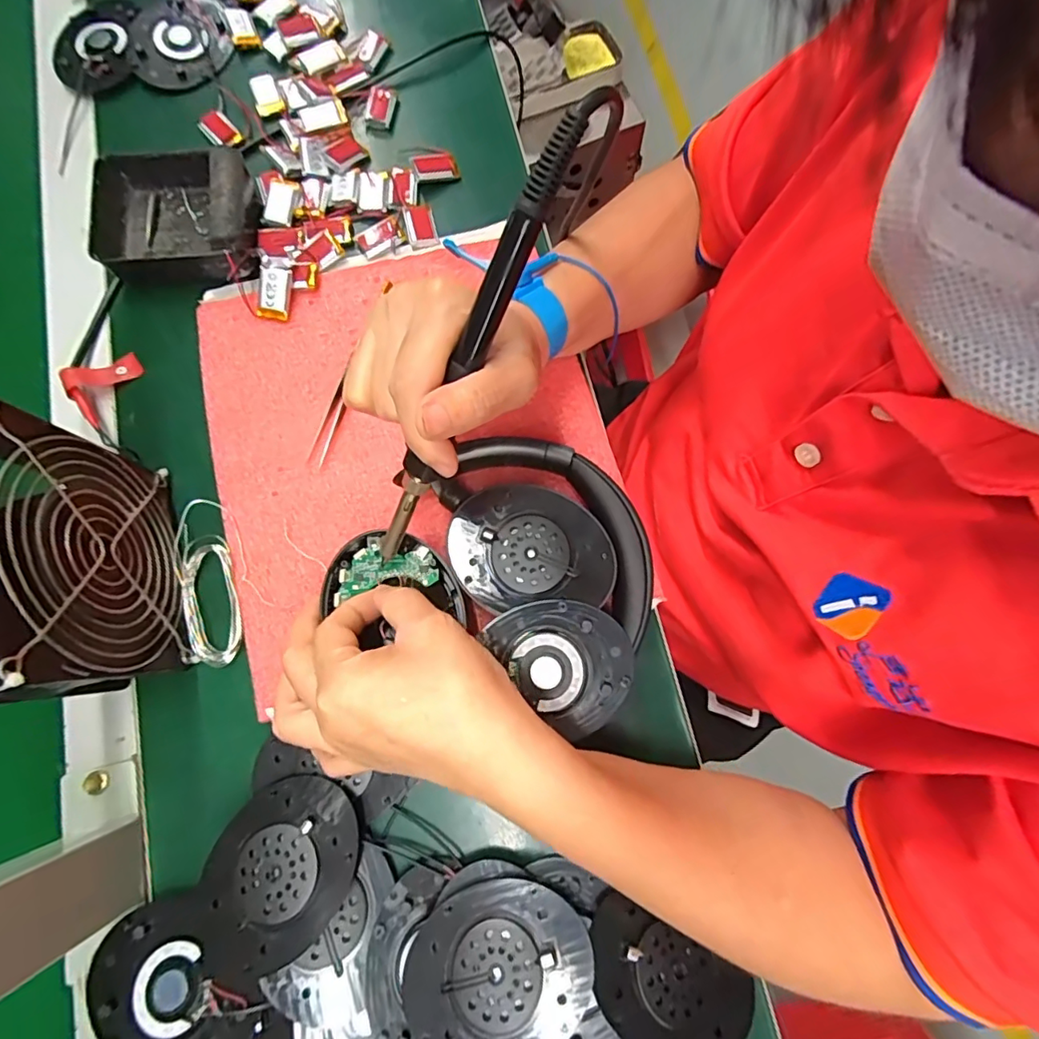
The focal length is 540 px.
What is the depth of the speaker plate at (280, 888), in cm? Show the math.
Opposite edges: (211, 897), (354, 806)
Real size across the view ≈ 8.4 cm
Size in the image = √((354 - 211)² + (897 - 806)²) = 169 px
Depth = focal length · real size / size in the image = 540 · 8.4 / 169 = 26.8 cm
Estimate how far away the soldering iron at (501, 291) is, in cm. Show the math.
Opposite edges: (614, 87), (382, 552)
Real size across the view ≈ 22.1 cm
Size in the image = √((614 - 382)² + (552 - 87)²) = 520 px
Depth = focal length · real size / size in the image = 540 · 22.1 / 520 = 22.9 cm
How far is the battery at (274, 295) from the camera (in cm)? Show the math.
Opposite edges: (281, 261), (276, 320)
Real size across the view ≈ 3.9 cm
Size in the image = √((281 - 276)² + (320 - 261)²) = 59 px
Depth = focal length · real size / size in the image = 540 · 3.9 / 59 = 35.7 cm
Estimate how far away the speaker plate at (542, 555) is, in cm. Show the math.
Opposite edges: (447, 551), (615, 551)
Real size across the view ≈ 8.9 cm
Size in the image = 615 - 447 = 168 px
Depth = focal length · real size / size in the image = 540 · 8.9 / 168 = 28.6 cm
